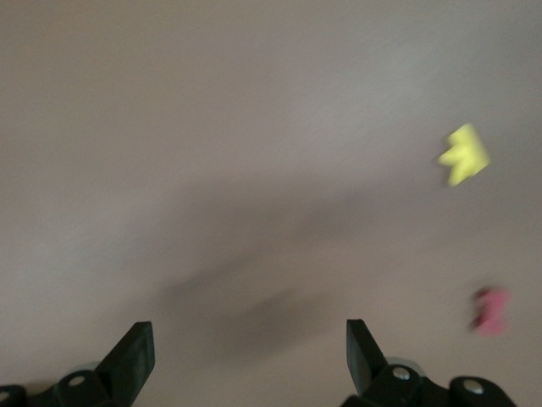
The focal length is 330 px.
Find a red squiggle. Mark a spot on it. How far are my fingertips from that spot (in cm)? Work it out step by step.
Where the fingertips would meet: at (251, 324), depth ≈ 16.4 cm
Red squiggle: at (489, 309), depth ≈ 24.7 cm
Ahead = object depth − fingertip depth = 24.7 − 16.4 = 8.3 cm
Right of the fingertips ≈ 17.5 cm
Down from the fingertips ≈ 2.0 cm
Distance = √(ahead² + right² + down²) = √(8.3² + 17.5² + 2.0²) = 19.5 cm
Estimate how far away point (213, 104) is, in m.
0.240
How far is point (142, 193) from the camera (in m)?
0.253
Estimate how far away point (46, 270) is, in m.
0.267
